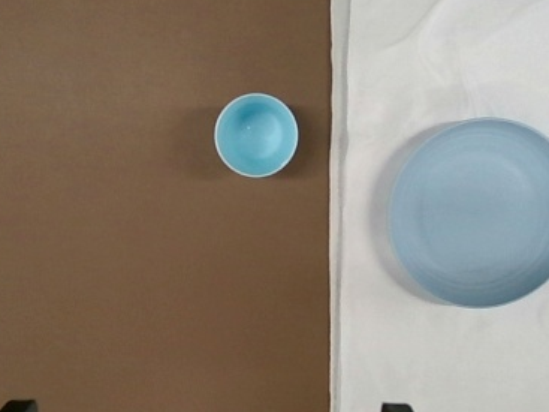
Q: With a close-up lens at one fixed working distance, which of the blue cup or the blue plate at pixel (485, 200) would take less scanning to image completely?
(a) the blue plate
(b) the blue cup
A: (b) the blue cup
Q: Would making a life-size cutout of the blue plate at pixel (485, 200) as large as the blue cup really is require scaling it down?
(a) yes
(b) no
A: (a) yes
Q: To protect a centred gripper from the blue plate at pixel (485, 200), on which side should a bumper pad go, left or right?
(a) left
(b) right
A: (b) right
